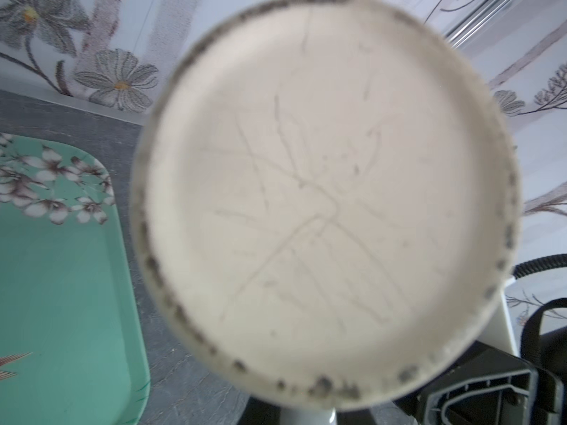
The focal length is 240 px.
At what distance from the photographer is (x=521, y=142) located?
1.706ft

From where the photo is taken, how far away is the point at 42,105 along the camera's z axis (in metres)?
0.34

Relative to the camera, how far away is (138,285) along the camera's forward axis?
1.005 ft

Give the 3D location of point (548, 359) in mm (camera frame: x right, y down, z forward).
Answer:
(216, 113, 170)

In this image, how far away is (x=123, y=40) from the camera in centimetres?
36.4

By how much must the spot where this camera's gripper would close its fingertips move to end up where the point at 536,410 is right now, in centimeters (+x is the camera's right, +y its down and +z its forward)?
(14.2, 6.2, 3.2)

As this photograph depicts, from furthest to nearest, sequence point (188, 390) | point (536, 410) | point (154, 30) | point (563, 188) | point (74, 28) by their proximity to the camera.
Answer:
point (563, 188), point (154, 30), point (74, 28), point (188, 390), point (536, 410)

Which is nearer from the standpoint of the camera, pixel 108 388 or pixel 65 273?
pixel 108 388

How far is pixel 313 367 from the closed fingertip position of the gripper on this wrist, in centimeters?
4.1

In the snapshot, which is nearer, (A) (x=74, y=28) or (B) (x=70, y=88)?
(A) (x=74, y=28)

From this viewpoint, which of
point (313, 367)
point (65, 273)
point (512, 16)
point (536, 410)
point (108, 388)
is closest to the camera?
point (313, 367)

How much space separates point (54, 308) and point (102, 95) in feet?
1.03

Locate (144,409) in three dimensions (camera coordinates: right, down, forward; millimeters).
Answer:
(-129, 173, 241)

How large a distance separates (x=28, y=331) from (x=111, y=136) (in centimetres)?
25.3

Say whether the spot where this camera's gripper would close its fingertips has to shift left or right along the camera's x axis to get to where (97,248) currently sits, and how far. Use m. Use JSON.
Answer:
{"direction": "left", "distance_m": 0.219}

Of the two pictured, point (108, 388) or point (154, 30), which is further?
point (154, 30)

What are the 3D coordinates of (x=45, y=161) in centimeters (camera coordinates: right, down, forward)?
(-27.1, -5.5, 30.6)

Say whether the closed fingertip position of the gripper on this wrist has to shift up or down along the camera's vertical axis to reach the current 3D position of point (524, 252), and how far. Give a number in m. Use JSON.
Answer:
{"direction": "down", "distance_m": 0.044}

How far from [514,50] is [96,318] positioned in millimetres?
939

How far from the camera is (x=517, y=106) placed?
523mm

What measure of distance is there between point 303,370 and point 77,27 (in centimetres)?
46.4

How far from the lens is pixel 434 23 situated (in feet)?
1.81

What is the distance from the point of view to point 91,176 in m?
0.33

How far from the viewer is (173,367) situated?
0.29 m

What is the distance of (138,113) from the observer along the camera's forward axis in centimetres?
46.1

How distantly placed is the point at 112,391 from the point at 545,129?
2.921ft

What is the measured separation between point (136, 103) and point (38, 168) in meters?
0.20
